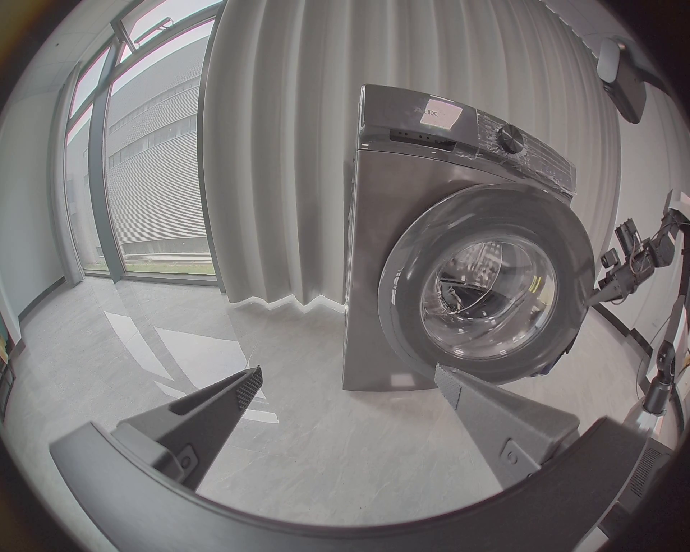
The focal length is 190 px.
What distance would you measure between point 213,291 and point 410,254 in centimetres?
133.9

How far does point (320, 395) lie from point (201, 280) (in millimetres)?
1229

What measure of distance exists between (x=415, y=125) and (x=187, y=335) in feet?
4.001

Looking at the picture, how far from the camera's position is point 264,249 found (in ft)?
2.974

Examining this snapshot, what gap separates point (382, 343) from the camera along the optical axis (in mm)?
484

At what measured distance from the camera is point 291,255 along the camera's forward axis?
0.954 m

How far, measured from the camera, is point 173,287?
1150mm

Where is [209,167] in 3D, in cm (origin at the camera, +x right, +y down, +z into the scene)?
(-64.0, -51.2, 68.4)

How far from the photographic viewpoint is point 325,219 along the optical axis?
871 mm

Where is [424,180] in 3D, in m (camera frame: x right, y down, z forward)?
(0.142, -0.171, 0.299)

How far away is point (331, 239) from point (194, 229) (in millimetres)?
946

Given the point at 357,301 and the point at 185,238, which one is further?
the point at 185,238

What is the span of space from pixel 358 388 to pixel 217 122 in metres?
1.276

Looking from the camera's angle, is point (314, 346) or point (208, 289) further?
point (208, 289)

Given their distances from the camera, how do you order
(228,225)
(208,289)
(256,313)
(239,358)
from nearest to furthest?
(239,358) → (228,225) → (256,313) → (208,289)

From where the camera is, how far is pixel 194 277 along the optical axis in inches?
47.93

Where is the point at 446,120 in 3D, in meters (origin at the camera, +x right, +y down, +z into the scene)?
(0.177, -0.270, 0.241)

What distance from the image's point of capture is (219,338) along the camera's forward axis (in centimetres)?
79.7

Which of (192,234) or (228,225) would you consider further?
(192,234)

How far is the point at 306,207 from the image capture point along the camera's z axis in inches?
32.55

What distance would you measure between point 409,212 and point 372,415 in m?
0.630

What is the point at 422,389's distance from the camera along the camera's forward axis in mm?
609

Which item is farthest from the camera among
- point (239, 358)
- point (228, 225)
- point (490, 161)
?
point (228, 225)
